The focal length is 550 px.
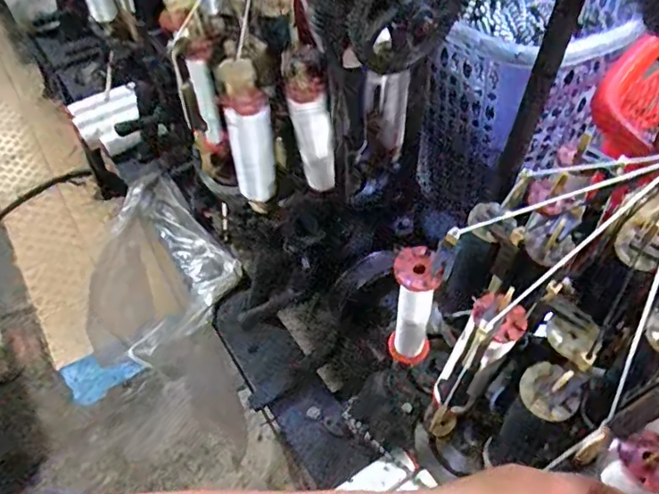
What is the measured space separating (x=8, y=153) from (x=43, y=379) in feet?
3.064

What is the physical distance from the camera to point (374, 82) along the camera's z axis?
2.197 ft

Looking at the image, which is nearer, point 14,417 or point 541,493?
point 541,493

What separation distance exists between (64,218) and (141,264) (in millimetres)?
1027

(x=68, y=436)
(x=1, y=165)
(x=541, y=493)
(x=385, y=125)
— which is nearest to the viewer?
(x=541, y=493)

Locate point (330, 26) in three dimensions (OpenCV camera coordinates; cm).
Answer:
(0.1, -19.8, 49.3)

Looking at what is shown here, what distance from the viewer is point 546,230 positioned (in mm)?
456

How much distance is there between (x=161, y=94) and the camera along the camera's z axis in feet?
3.367

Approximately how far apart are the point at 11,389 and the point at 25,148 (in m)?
0.935

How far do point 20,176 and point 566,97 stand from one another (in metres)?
1.955

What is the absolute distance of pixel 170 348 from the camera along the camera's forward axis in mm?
891

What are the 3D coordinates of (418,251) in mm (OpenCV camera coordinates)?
(74, 4, 454)

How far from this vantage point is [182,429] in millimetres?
1422

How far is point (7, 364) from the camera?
156.9 cm

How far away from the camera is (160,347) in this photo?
0.885 meters

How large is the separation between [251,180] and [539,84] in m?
0.349

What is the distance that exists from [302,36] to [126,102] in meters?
0.564

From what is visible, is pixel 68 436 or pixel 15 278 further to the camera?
pixel 15 278

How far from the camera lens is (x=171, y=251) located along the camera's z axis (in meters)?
0.963

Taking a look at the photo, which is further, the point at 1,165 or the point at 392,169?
the point at 1,165

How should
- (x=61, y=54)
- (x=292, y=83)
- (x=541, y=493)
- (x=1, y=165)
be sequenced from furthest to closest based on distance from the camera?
(x=1, y=165) → (x=61, y=54) → (x=292, y=83) → (x=541, y=493)

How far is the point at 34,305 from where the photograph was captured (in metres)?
1.635

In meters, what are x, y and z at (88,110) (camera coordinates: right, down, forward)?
(-0.472, -0.269, 1.106)
